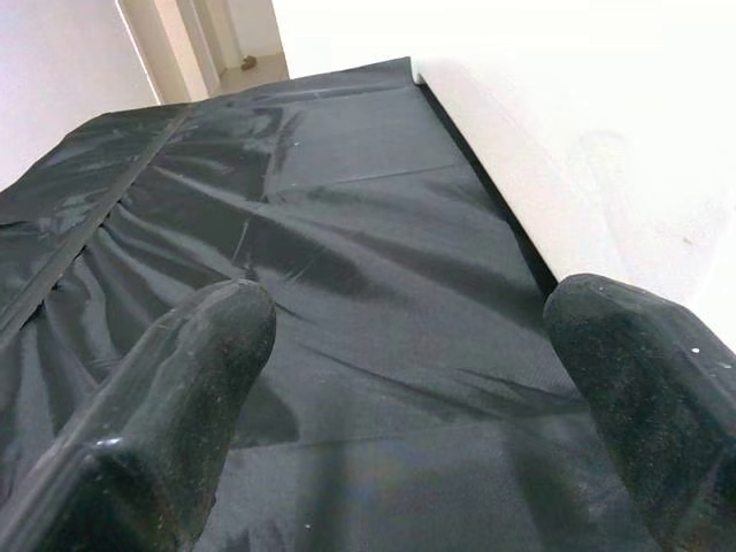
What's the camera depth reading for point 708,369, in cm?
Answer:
6.1 centimeters, roughly.
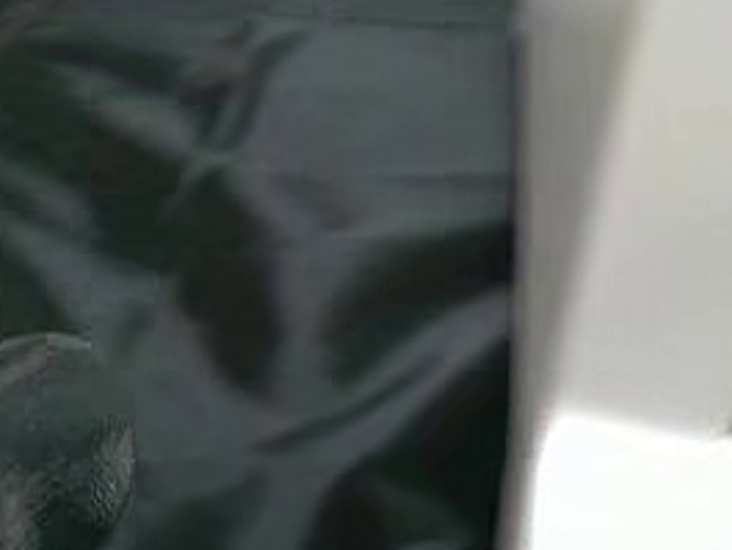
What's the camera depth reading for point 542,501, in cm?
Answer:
23.2 centimeters, roughly.
